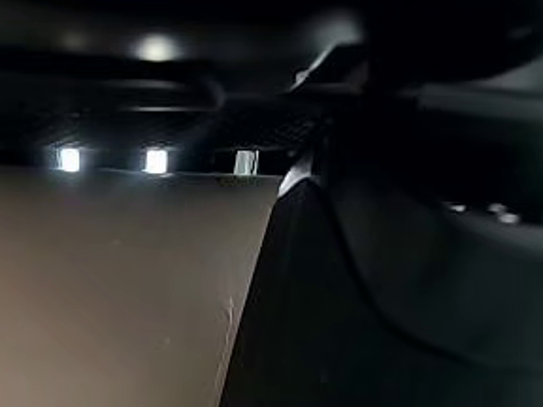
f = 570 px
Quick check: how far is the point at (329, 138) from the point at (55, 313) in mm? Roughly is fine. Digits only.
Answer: 51
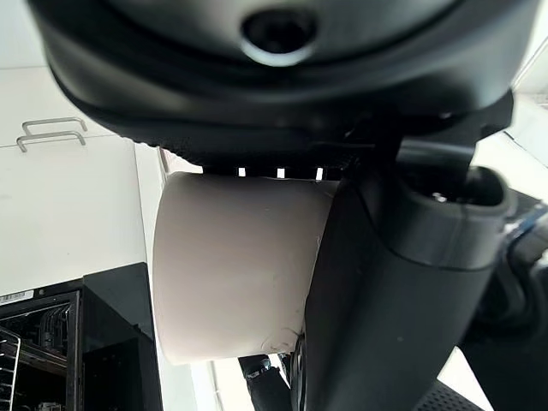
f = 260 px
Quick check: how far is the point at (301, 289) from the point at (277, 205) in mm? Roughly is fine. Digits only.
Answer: 30
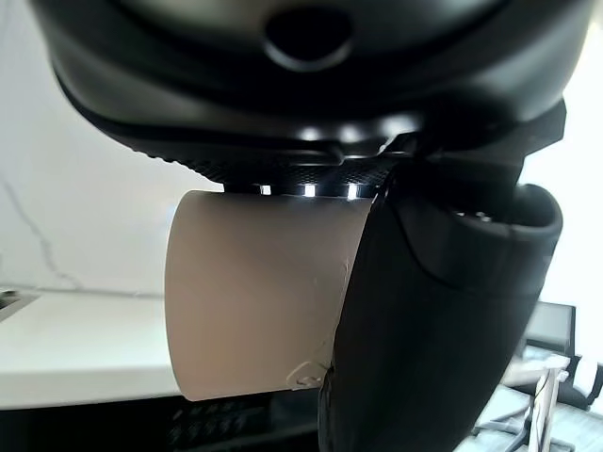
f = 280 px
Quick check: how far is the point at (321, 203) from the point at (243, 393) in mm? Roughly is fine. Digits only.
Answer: 70
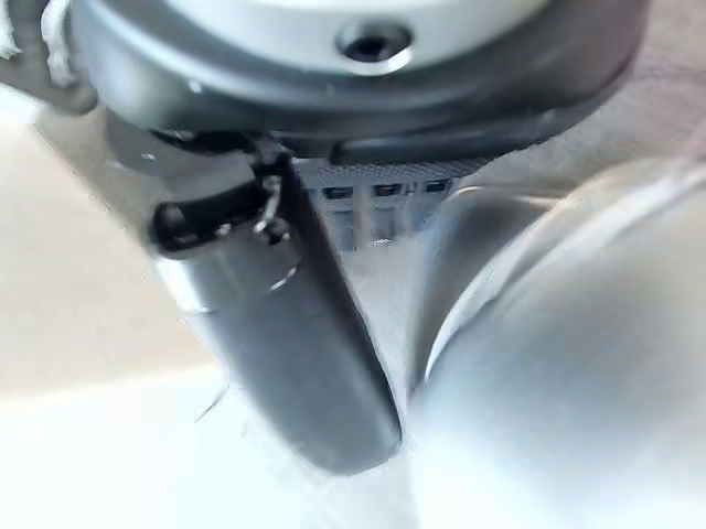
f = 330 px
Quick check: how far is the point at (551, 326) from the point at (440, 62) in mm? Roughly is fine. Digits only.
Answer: 103
